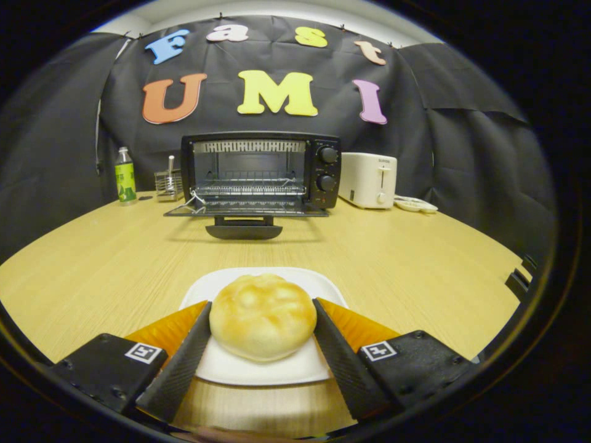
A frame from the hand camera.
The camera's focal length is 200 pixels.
Okay, the white square plate at (257, 369) versus the metal holder at (169, 184): which one's closer to the camera? -> the white square plate
Tell me how far into the scene the handle at (244, 232) sits, measured from the camera. Roughly is fine. -> 27 cm
Please determine whether the white toaster at (367, 179) is closer to the camera than the surface at (247, 226). Return a boolean. -> false
Need depth of the surface at (176, 349) from the camera. Roughly is fine. -> 6 cm
